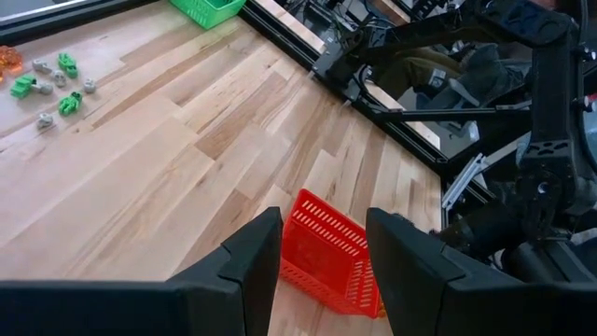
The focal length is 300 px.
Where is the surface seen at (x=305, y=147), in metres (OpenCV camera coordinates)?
(0.009, -0.043, 0.554)

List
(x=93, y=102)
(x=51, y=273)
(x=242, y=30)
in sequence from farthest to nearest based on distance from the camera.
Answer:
(x=242, y=30)
(x=93, y=102)
(x=51, y=273)

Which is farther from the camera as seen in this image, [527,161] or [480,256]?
[480,256]

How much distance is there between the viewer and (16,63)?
13.88 inches

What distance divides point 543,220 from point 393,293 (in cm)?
33.7

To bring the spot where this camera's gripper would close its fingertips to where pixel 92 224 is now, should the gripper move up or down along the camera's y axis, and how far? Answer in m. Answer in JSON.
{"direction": "down", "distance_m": 0.037}

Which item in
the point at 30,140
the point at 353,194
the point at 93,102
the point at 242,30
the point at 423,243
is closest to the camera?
the point at 423,243

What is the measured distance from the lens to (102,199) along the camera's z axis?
32.7 cm

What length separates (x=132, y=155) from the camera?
37.3 cm

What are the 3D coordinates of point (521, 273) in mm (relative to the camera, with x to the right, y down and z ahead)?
(244, 114, 330)

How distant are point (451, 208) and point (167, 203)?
68.1 cm

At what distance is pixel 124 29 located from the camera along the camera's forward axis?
47.7 cm

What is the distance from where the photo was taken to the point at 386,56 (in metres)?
0.610

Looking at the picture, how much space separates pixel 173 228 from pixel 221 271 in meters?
0.321

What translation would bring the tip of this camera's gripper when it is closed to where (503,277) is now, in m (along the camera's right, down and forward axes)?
(0.032, 0.003, -0.048)

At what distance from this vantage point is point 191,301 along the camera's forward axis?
0.115 ft

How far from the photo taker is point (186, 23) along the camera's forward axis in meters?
0.565

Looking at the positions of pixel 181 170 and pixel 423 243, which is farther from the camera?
pixel 181 170

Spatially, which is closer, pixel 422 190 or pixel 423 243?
pixel 423 243

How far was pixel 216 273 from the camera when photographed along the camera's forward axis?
0.061 metres

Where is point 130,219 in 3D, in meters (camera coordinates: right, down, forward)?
(-0.187, 0.054, 0.330)

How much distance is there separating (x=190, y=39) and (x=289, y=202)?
35.1cm

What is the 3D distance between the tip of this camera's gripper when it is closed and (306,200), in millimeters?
304

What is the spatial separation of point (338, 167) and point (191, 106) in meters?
0.277

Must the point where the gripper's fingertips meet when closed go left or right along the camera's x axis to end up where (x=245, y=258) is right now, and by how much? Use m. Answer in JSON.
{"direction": "left", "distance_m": 0.022}

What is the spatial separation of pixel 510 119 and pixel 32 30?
0.825 m

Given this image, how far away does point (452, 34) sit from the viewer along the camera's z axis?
476mm
